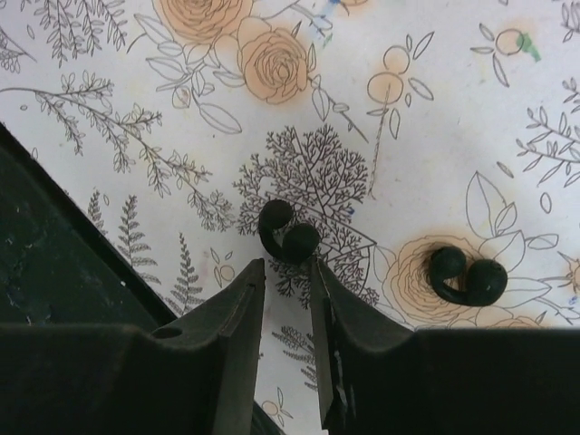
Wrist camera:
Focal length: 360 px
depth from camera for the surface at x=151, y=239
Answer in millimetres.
The surface at x=151, y=239 sits about 168 mm away.
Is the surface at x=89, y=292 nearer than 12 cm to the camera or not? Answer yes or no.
No.
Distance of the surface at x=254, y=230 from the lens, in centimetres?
Roughly 15.5 cm.
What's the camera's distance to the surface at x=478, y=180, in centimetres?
About 13.0 cm from the camera.
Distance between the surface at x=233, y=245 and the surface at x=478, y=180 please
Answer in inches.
About 4.0 in apart.
